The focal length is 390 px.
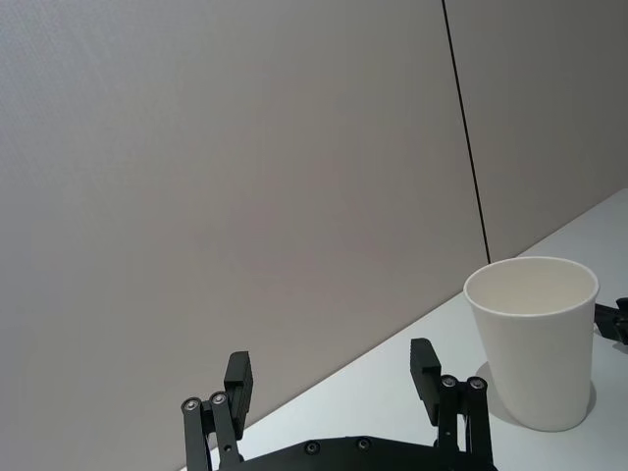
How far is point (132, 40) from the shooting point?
293 mm

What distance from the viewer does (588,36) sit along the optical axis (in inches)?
21.73

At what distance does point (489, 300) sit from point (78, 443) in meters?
0.348

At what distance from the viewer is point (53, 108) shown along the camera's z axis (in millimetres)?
274

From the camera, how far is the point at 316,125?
1.229 ft

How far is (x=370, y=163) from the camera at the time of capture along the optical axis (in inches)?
16.15

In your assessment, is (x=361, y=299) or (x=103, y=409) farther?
(x=361, y=299)

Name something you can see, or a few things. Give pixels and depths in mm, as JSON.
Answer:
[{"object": "pen holder", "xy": [536, 339], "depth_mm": 242}]

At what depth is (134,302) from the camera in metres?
0.316

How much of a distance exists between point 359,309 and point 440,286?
12.2cm

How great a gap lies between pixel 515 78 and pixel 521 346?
389 millimetres

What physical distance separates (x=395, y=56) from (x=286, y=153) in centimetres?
16.5

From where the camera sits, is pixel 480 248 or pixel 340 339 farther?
pixel 480 248

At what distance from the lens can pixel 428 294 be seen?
1.556 ft

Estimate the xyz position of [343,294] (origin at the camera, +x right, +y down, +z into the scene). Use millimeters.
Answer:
(30, 69, 414)

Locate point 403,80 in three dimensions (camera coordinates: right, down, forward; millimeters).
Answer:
(95, -162, 417)

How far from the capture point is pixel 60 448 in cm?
30.1

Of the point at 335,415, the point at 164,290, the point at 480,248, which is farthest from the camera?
the point at 480,248
